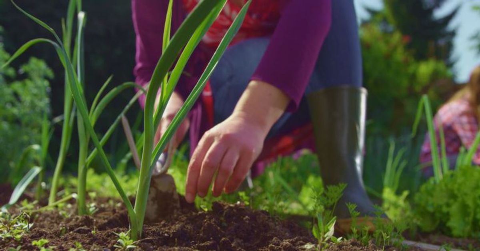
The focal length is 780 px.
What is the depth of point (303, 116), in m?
1.87
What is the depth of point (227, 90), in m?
1.82
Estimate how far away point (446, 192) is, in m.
1.66
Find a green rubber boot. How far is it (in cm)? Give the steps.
Pixel: (341, 143)
Edges: (333, 88), (350, 216)
Size in pixels = √((350 − 333)² + (216 − 88)²) = 129 px
True size ≈ 27.0 cm
Depth = focal length × true size / size in pixels = 780 × 27.0 / 129 = 163.3 cm
